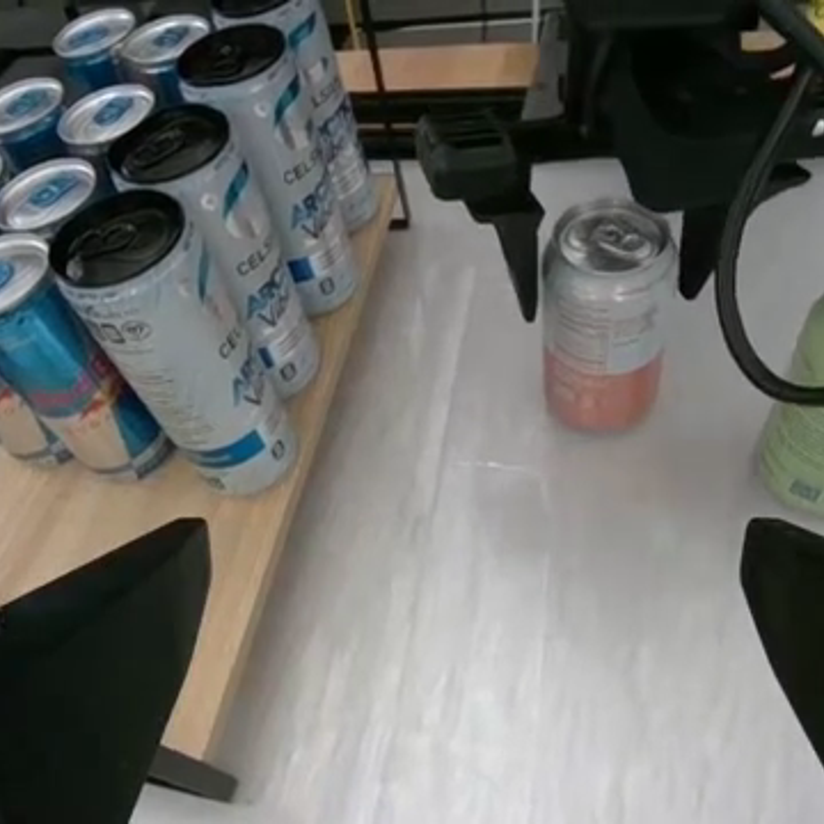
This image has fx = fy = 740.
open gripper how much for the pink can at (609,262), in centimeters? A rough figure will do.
5 centimeters
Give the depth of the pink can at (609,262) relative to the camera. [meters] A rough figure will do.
0.34 meters
